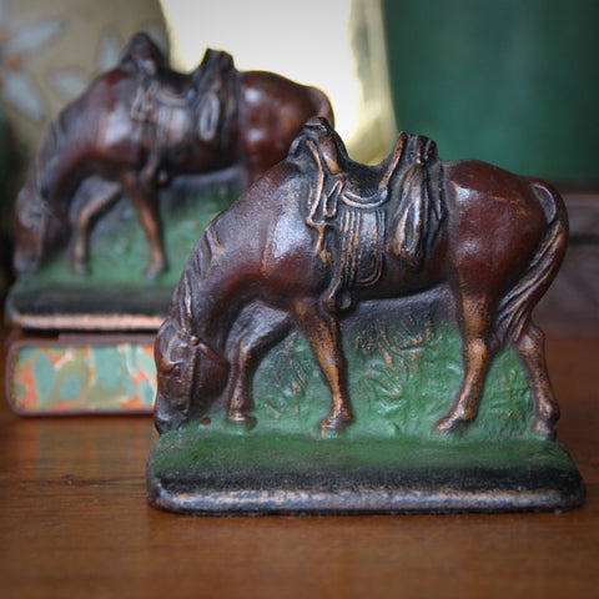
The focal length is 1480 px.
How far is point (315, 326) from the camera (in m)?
0.458
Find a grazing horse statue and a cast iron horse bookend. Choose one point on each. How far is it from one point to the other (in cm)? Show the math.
Grazing horse statue: pixel (361, 261), depth ≈ 45.0 cm
Cast iron horse bookend: pixel (366, 343), depth ≈ 46.4 cm
Difference across the image ≈ 2.6 cm
Depth difference = 46.4 - 45.0 = 1.4 cm
Total distance = sqrt(difference across the image^2 + depth difference^2) = sqrt(2.6^2 + 1.4^2) = 3.0 cm
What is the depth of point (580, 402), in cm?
57.5
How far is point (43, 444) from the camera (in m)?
0.534
